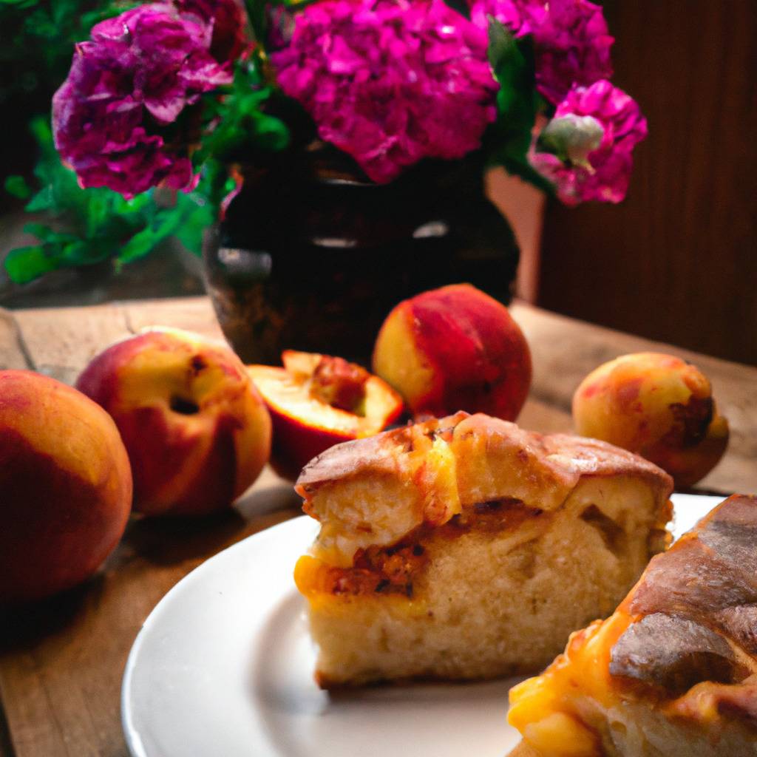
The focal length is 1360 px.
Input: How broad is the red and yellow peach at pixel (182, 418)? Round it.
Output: Approximately 3 inches.
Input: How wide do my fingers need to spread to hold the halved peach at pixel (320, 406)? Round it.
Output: Approximately 2 inches.
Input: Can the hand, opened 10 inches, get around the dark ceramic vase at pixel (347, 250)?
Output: Yes.
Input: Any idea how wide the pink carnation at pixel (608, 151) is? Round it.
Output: Approximately 2 inches.
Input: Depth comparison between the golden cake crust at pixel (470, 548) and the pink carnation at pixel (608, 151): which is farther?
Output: The pink carnation.
